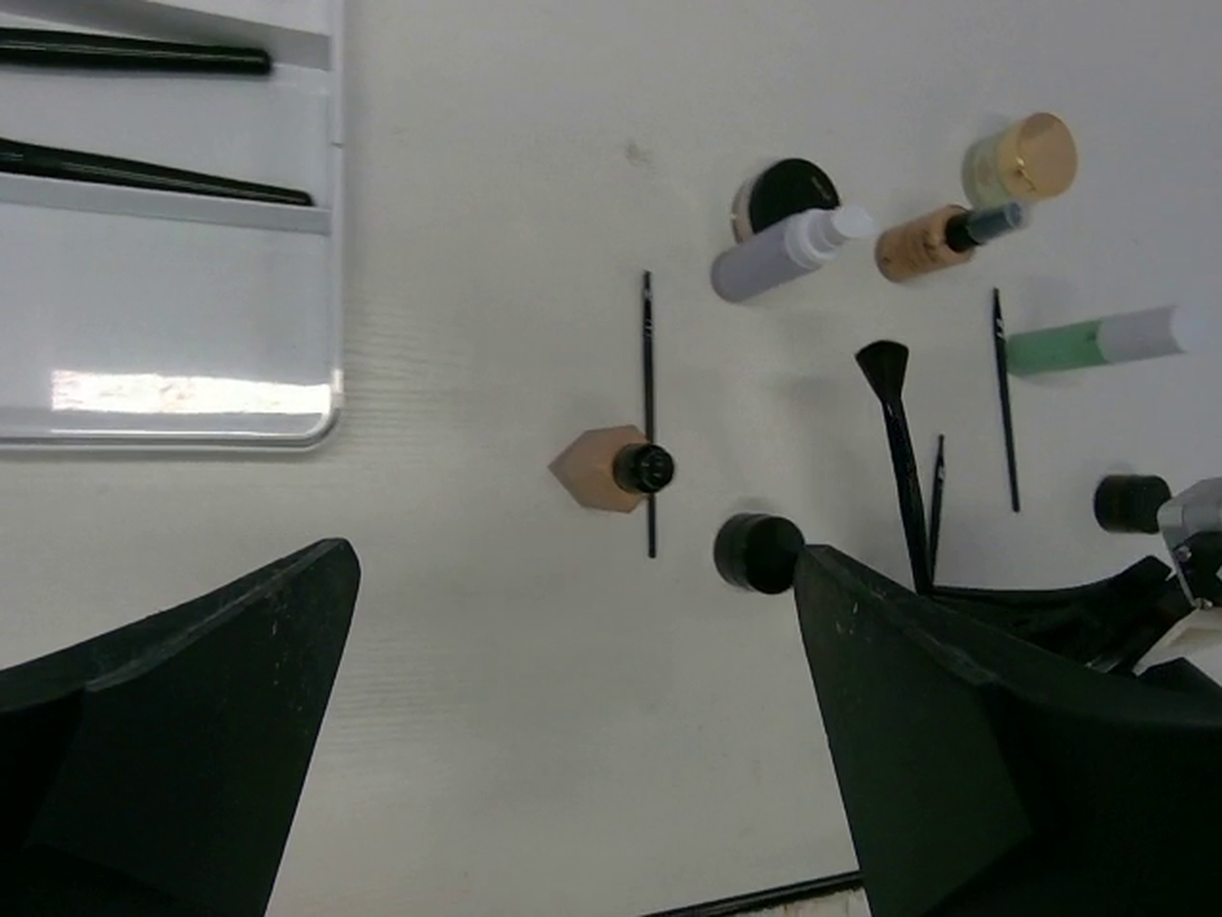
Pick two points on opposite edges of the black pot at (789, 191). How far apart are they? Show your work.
Physical span ~ 6.1 cm
Edge pixels: (731, 211), (828, 176)
Span in pixels = sqrt((828 - 731)**2 + (211 - 176)**2) = 103 px
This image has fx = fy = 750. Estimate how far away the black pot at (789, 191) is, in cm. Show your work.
Depth = focal length * physical span / span in pixels = 750 * 6.1 / 103 = 44.4 cm
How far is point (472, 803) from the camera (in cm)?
38.9
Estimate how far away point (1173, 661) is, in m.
0.299
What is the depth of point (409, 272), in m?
0.378
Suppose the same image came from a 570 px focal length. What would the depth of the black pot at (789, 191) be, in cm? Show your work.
Depth = focal length * physical span / span in pixels = 570 * 6.1 / 103 = 33.8 cm
